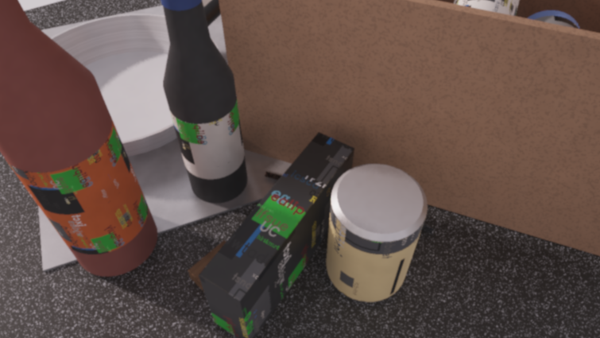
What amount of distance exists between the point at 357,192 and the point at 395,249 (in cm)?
5.1

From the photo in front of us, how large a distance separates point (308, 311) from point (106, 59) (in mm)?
438

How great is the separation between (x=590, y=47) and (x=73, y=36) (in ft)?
1.902

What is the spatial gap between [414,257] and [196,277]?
203mm

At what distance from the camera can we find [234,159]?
1.510ft

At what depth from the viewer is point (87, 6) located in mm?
737

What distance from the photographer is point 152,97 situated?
23.40 inches

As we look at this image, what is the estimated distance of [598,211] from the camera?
1.368ft

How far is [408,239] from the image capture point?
1.167 ft

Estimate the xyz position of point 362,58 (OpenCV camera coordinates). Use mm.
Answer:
(52, -91, 391)

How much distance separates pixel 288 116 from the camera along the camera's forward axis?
476 millimetres

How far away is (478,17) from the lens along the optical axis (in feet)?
1.079

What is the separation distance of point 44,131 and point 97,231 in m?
0.114

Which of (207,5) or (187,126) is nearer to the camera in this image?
(187,126)

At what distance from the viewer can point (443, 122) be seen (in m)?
0.408

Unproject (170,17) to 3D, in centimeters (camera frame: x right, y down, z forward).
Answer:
(-9.4, -11.0, 34.9)

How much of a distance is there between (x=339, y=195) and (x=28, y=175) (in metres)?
0.221

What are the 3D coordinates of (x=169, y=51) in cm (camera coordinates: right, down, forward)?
(-10.3, -9.3, 37.9)

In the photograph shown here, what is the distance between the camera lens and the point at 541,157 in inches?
15.60
